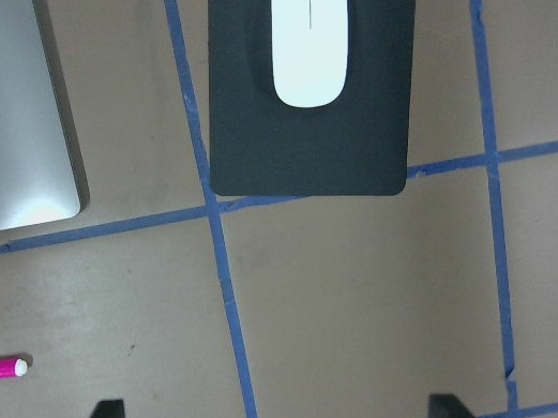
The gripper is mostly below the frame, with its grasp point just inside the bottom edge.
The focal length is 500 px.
Query: Report the distance the mouse at (310, 3) lies ahead of the fingertips along the gripper's heading. Tell me briefly.
Result: Around 0.241 meters to go.
Query: What lateral and vertical jog brings the TCP onto the line toward the mouse at (310, 3)? Answer in a sentence.
Result: It needs 0.043 meters to the right and 0.203 meters up.
